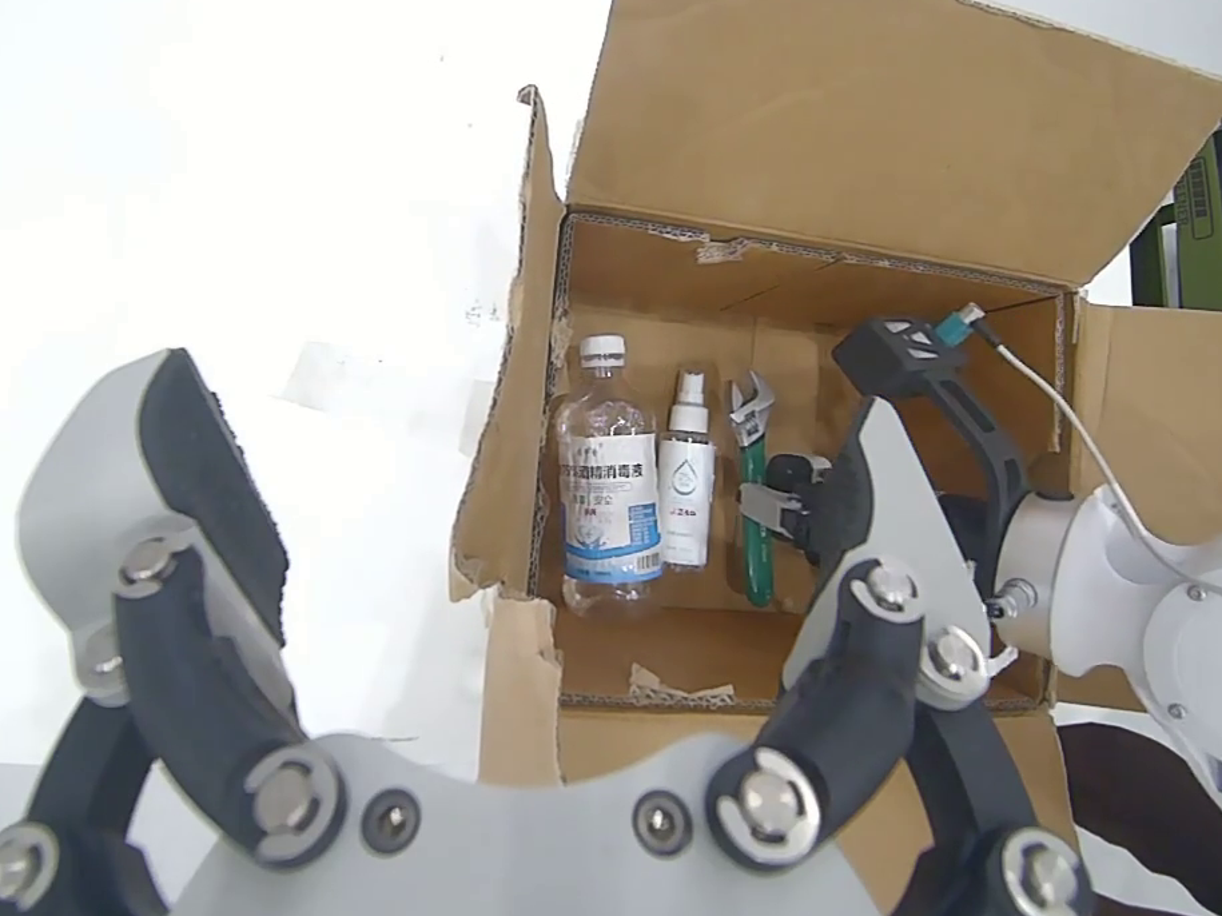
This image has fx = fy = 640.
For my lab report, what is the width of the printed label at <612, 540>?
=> 5.9 cm
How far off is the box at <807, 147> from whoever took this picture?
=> 28.7 cm
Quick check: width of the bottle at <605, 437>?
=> 6.0 cm
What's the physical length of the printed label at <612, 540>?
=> 8.9 cm
